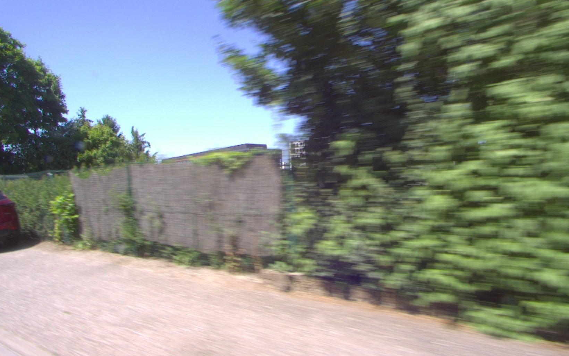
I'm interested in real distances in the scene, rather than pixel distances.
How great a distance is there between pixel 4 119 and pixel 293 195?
3198 centimetres

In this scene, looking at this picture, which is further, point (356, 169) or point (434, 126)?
point (356, 169)

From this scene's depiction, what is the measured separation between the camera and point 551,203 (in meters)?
2.78

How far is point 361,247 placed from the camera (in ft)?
12.2

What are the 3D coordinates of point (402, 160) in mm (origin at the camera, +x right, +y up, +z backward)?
(1185, 161, -3391)

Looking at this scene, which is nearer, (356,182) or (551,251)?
(551,251)

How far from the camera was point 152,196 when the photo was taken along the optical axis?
634 cm

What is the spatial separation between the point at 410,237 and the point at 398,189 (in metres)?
0.49

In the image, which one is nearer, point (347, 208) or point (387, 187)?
point (387, 187)

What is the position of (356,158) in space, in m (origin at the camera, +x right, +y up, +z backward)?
(0.80, 0.21, -3.80)

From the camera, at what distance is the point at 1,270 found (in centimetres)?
642

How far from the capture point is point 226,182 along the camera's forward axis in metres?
5.27

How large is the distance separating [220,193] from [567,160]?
424cm

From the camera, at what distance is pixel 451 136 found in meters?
3.04

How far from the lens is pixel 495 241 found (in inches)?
118

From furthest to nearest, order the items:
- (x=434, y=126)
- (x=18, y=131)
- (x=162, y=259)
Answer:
(x=18, y=131) → (x=162, y=259) → (x=434, y=126)

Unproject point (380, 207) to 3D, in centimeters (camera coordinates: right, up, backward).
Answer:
(103, -30, -361)

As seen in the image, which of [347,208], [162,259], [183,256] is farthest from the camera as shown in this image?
[162,259]

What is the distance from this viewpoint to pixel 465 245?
10.3 feet

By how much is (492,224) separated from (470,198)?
0.28 m

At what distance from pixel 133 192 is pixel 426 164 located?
5.52m

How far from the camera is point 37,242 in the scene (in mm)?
9066

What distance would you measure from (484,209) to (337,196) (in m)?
1.54
